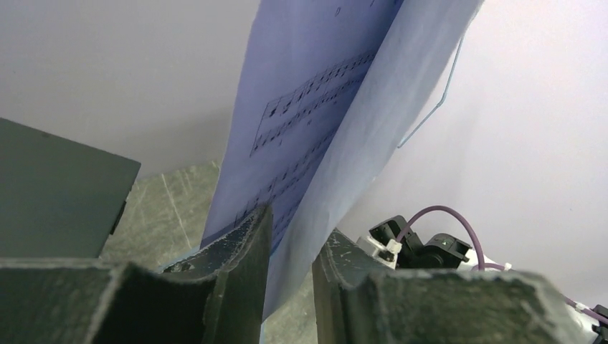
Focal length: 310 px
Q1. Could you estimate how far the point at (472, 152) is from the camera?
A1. The depth is 71.9 cm.

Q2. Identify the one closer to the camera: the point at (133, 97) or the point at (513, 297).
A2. That would be the point at (513, 297).

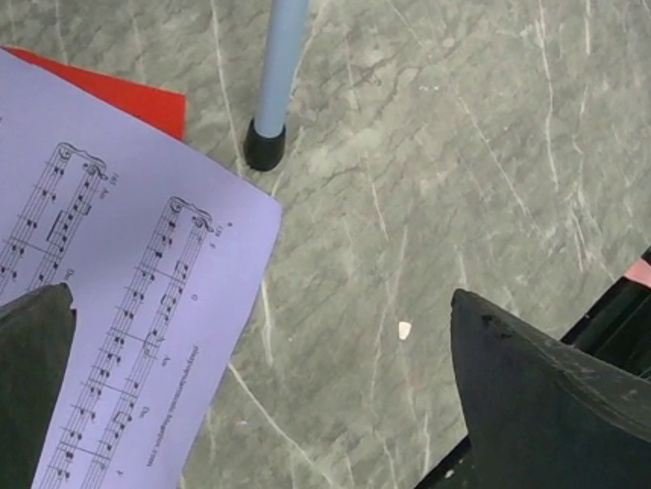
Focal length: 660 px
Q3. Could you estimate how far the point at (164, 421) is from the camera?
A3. The depth is 28.2 cm.

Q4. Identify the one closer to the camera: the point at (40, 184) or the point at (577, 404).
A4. That would be the point at (577, 404).

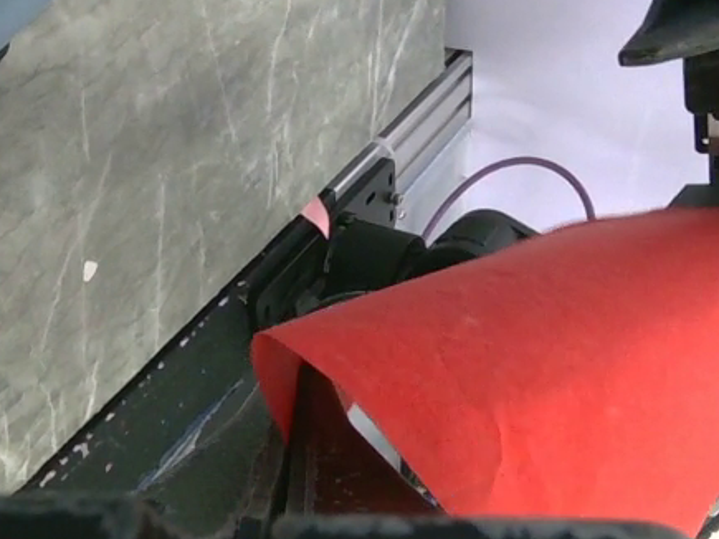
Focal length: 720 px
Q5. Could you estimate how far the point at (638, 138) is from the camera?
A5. The depth is 67.1 cm.

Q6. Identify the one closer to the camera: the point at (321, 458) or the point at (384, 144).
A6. That would be the point at (321, 458).

